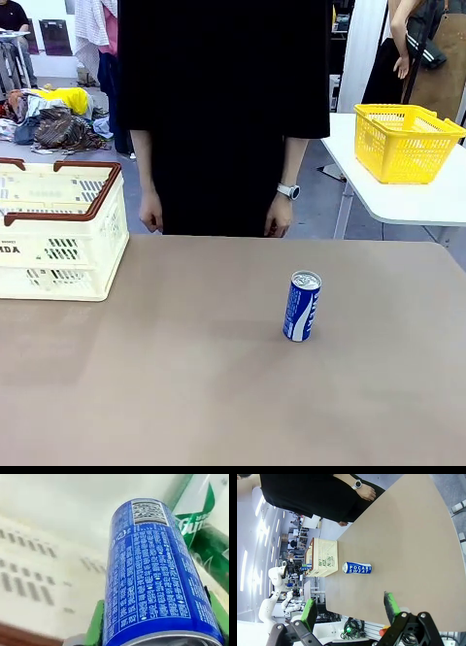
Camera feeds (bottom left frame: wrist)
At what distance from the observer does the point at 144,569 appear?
12.4 centimetres

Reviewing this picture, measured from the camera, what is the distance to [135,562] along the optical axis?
132mm

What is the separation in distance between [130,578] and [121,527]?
5.6 cm

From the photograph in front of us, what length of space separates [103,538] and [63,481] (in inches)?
3.50

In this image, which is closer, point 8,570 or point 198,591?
point 198,591

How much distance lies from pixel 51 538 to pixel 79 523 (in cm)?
4.0

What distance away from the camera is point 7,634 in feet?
0.494

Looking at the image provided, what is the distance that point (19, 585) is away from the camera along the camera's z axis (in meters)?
0.202

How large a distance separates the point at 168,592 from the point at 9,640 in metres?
0.101

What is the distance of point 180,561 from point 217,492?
20.5 centimetres

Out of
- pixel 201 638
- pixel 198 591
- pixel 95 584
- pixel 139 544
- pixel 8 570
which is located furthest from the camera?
pixel 95 584

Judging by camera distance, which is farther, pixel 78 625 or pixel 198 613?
pixel 78 625

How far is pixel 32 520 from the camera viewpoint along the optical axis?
0.325 meters

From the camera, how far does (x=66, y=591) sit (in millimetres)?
226

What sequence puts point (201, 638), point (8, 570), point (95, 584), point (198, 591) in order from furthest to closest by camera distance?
1. point (95, 584)
2. point (8, 570)
3. point (198, 591)
4. point (201, 638)

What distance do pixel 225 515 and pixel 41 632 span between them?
30.9 centimetres

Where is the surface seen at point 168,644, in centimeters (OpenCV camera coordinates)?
(1.9, 3.1, 9.4)

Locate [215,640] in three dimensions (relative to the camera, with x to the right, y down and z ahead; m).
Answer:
(0.036, 0.030, 0.092)

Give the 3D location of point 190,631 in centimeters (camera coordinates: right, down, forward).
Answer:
(2.6, 2.5, 9.1)

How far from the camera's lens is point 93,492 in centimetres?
32.4

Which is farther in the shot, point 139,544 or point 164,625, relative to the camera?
point 139,544

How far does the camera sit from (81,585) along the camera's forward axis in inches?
9.70

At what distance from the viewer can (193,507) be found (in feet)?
0.989
